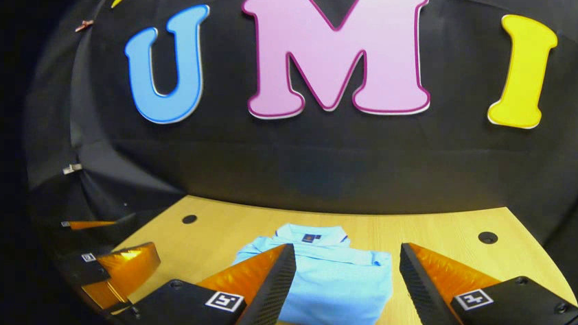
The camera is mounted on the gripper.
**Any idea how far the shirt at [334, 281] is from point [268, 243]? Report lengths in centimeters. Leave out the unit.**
20.4

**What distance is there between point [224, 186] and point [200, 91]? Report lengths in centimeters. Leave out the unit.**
30.7

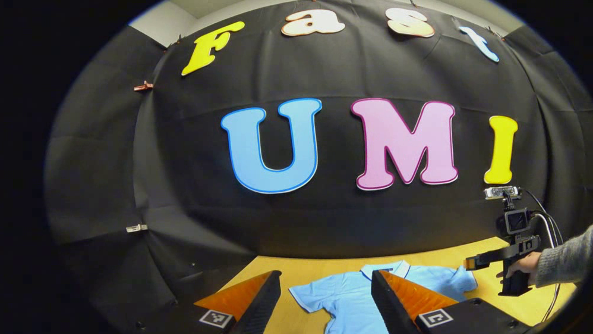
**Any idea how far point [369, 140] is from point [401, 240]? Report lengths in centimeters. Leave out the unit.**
40.1

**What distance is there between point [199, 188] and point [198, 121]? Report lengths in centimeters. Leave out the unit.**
27.8

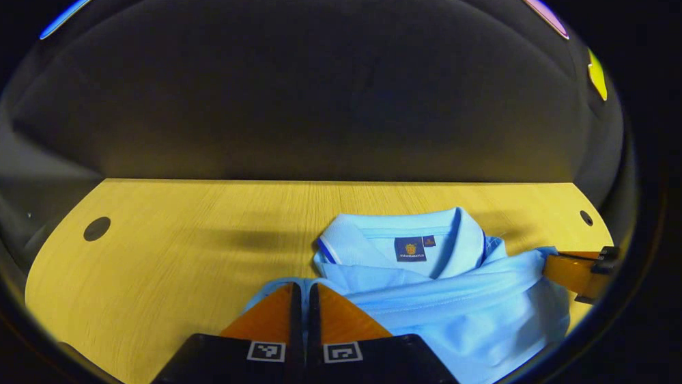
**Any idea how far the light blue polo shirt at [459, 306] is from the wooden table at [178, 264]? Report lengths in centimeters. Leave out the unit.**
24.5

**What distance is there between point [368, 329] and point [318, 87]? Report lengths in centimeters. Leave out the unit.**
19.4

